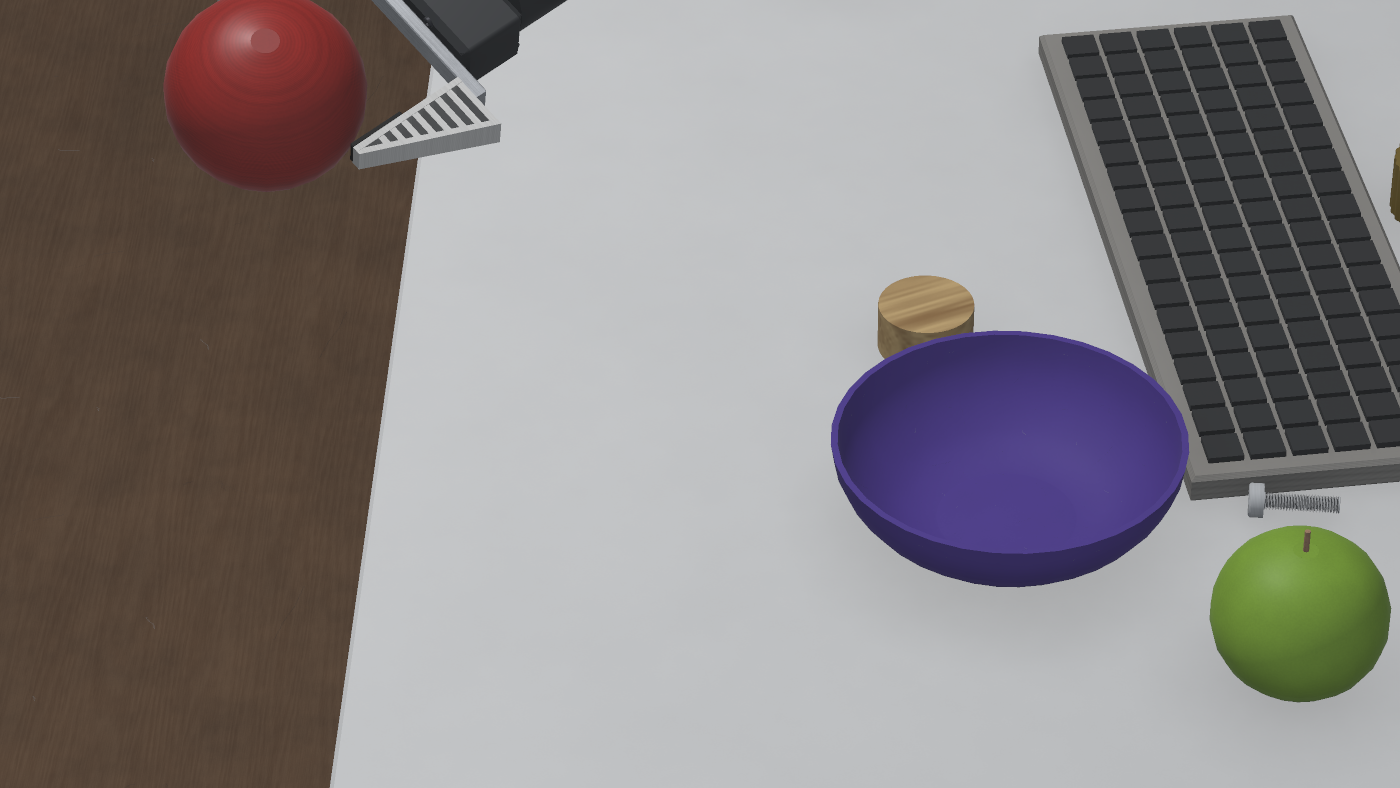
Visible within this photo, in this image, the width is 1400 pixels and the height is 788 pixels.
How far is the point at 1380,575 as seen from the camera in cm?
187.6

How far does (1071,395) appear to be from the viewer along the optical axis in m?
2.016

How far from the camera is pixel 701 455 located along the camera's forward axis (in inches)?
79.76

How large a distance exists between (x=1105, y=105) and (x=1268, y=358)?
212 millimetres

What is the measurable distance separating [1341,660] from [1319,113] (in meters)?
0.434

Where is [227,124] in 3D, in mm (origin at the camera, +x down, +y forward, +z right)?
(-109, 1836, -192)

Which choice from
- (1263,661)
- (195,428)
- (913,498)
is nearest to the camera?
(1263,661)

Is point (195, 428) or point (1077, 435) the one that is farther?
point (195, 428)

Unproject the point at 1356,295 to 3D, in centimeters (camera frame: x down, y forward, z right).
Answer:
(-4.6, 209.2, 30.3)

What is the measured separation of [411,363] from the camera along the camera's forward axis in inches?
81.94

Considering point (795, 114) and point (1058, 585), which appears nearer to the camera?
point (1058, 585)

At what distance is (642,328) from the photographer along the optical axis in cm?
210.1

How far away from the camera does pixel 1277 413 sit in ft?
6.634

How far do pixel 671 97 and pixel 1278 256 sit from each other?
1.073ft

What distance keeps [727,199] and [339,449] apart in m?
0.975

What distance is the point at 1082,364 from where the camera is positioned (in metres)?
2.011

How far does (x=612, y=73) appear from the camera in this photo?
2.268 metres
